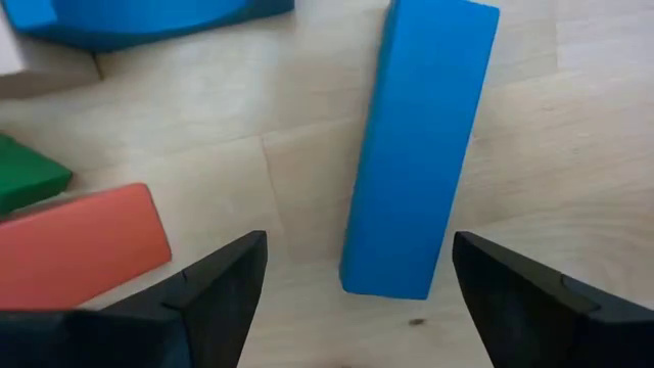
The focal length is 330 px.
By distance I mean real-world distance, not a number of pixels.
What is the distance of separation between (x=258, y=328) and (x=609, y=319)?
0.358 feet

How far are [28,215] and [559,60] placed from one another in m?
0.168

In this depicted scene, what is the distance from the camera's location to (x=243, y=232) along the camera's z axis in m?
0.117

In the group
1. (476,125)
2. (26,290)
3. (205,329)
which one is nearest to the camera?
(205,329)

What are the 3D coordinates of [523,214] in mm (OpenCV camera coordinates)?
(72, 11, 122)

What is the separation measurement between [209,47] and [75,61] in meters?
0.036

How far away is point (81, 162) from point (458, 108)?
121 millimetres

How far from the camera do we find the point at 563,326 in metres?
0.062

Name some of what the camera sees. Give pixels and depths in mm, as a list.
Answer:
- red block (82, 244): 98 mm
- flat blue bar (419, 153): 99 mm

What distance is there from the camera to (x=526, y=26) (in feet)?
0.346

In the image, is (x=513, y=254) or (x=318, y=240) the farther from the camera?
(x=318, y=240)

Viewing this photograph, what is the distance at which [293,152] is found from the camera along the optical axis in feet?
0.366

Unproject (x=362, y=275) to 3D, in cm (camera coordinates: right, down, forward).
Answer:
(1.1, 2.9, 10.7)

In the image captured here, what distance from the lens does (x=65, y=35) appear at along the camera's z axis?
8.0 centimetres

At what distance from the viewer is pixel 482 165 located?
11.6 centimetres

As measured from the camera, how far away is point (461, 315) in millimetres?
131

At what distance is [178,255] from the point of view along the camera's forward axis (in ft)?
0.388

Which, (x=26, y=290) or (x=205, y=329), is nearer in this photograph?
(x=205, y=329)
